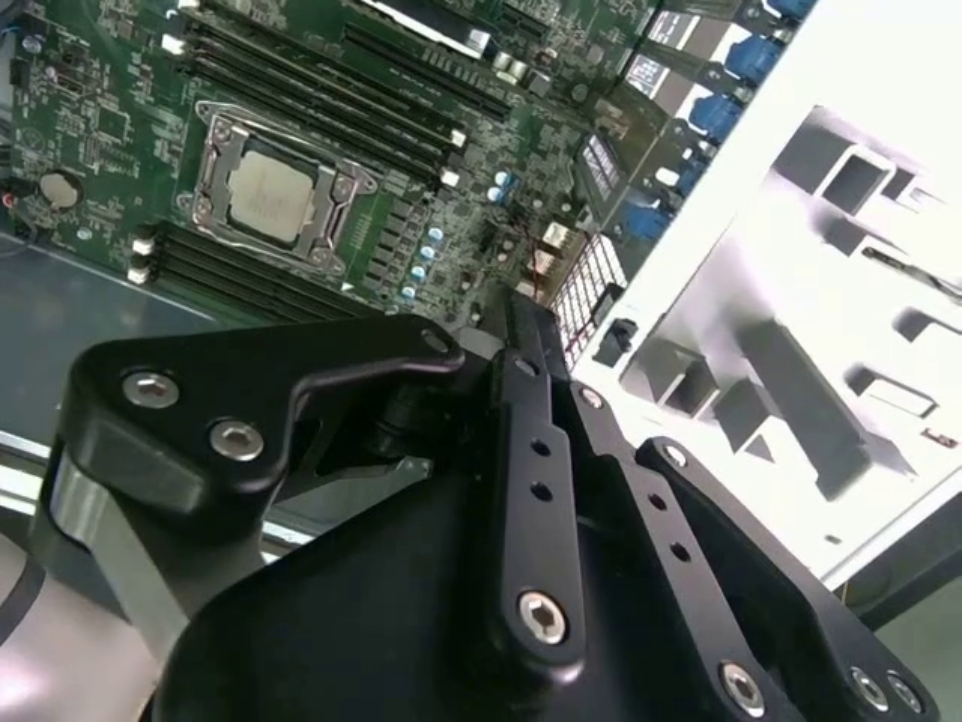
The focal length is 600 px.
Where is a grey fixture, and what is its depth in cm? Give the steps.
Location: (782, 378)
Endpoints: (778, 417), (832, 387)
Apparent size = sqrt((832 - 778)**2 + (417 - 387)**2) = 62 px
Real size ~ 3.3 cm
Depth = focal length * real size / apparent size = 600 * 3.3 / 62 = 31.9 cm
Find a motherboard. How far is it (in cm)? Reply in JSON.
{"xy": [104, 104], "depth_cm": 31.6}
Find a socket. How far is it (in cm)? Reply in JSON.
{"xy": [271, 190], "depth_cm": 33.1}
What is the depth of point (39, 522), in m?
0.082
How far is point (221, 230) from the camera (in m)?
0.348
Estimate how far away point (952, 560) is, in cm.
170.9
